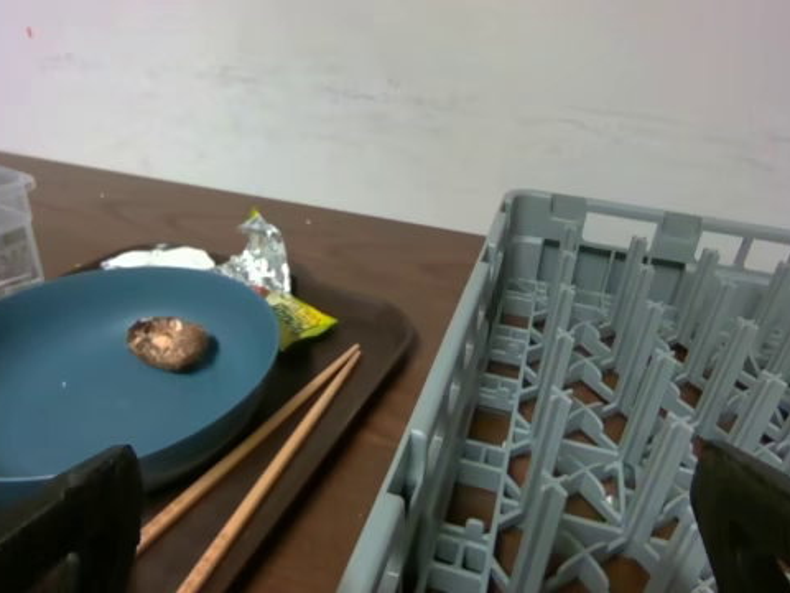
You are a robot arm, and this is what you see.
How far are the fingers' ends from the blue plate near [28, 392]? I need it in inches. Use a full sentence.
The distance from the fingertips to the blue plate is 13.6 in.

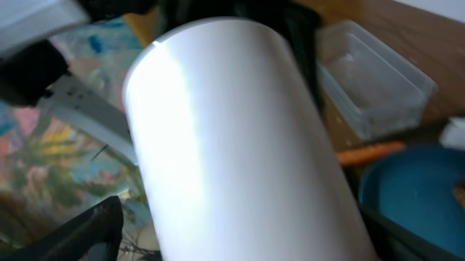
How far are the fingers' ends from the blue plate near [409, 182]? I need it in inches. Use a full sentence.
The distance from the fingertips to the blue plate is 16.3 in.

